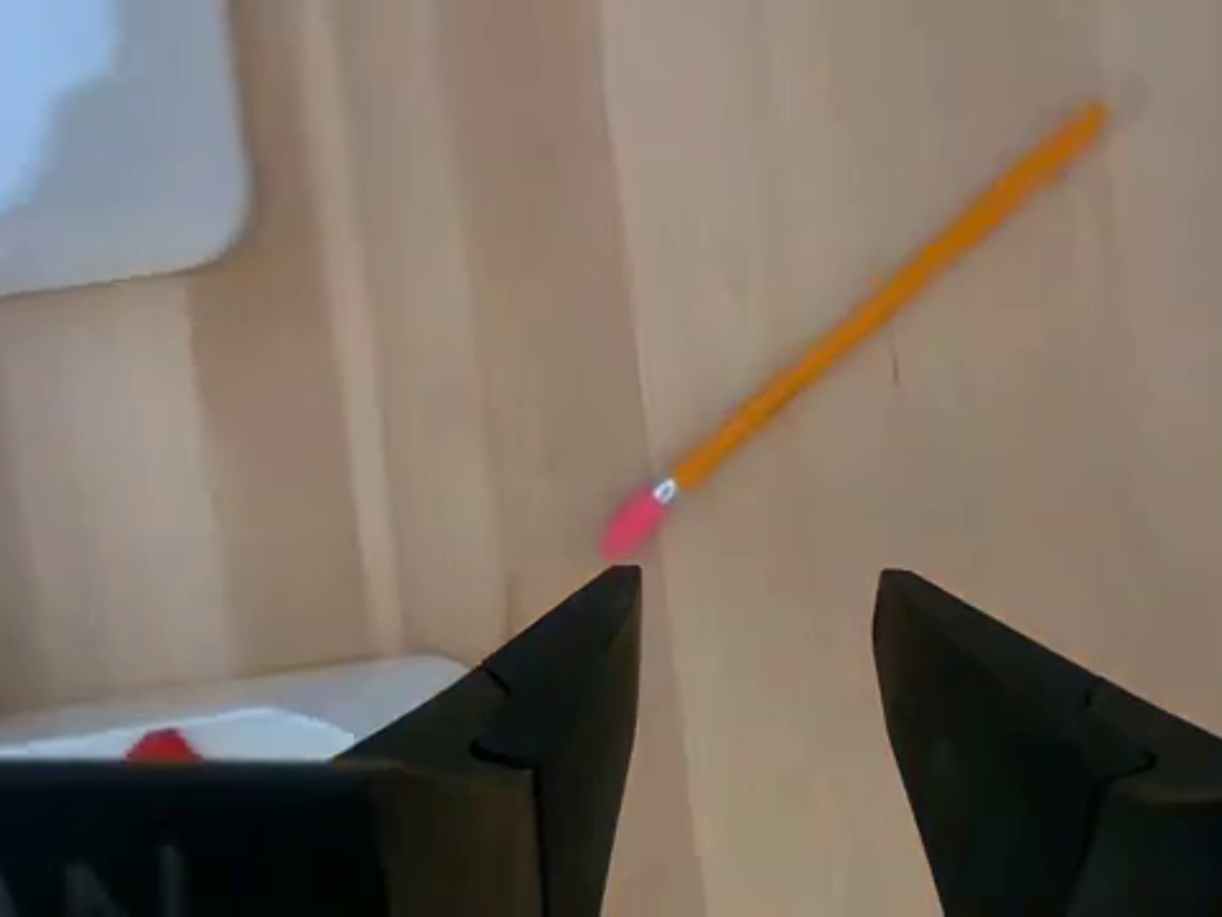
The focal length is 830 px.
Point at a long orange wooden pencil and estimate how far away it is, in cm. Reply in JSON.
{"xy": [1045, 164], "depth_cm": 23.3}
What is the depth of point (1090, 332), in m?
0.235
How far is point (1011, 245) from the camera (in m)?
0.237
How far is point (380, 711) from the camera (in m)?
0.200
